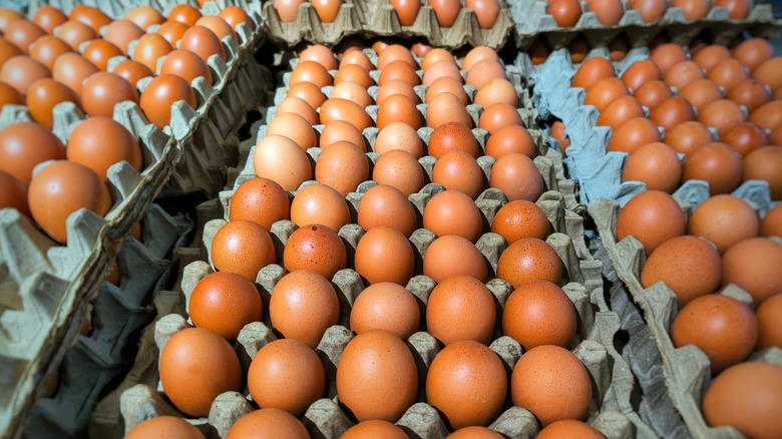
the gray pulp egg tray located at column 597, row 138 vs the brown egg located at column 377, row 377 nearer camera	brown egg
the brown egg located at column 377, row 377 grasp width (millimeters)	46
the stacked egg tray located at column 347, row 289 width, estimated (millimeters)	271
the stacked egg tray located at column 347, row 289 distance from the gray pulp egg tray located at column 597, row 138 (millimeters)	276
